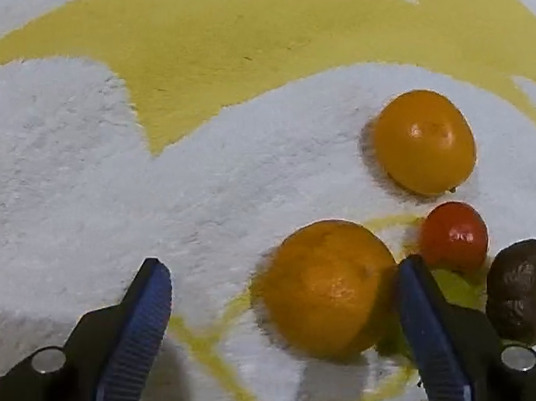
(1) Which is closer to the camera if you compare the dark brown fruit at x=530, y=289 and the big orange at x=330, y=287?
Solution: Looks like the big orange.
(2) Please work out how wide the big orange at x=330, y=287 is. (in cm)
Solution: The big orange at x=330, y=287: about 3.5 cm.
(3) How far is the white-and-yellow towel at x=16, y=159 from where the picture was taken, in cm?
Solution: Close to 13.6 cm.
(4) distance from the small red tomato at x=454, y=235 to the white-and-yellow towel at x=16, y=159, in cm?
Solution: The distance is about 14.5 cm.
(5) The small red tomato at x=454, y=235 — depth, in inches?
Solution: That's 5.9 in.
